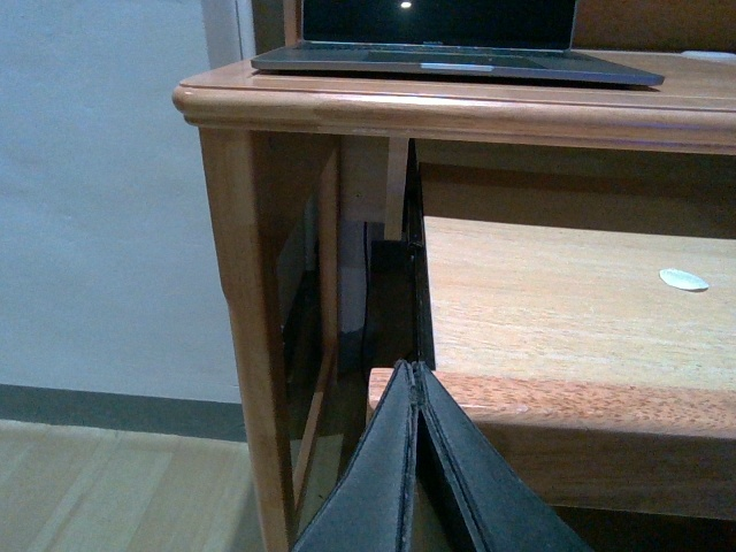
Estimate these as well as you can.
Q1. How far the fingers are from the desk leg? Round it. Answer in a sentence.
A1. The fingertips are 0.34 metres from the desk leg.

Q2. For alignment with the small flat white disc, is a left correction of the hand required?
A2. Nope.

Q3. Along the tool's pointing axis, how far past the tip is the small flat white disc? Round it. Tell me briefly.
A3. Around 0.15 metres forward.

